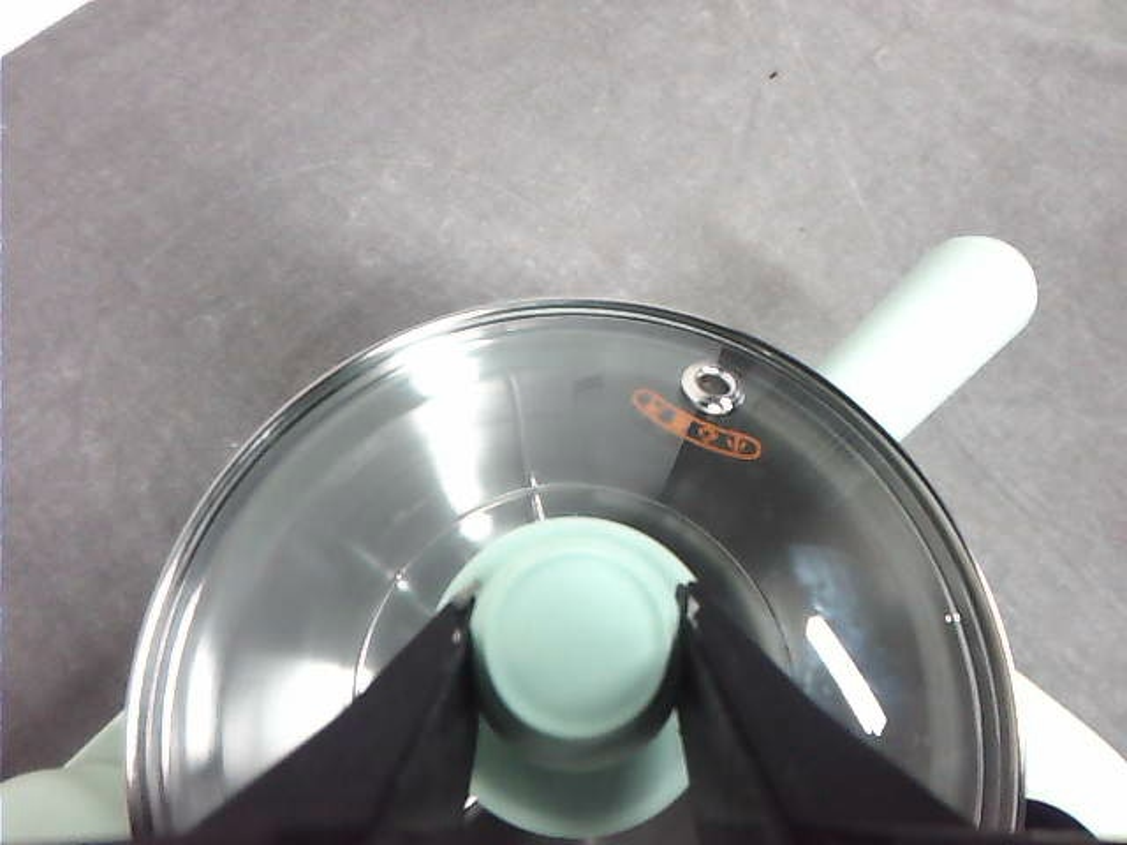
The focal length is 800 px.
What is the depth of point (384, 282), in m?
0.35
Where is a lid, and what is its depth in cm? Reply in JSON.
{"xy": [707, 456], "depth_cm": 17.6}
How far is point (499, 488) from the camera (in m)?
0.18
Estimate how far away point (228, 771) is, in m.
0.15
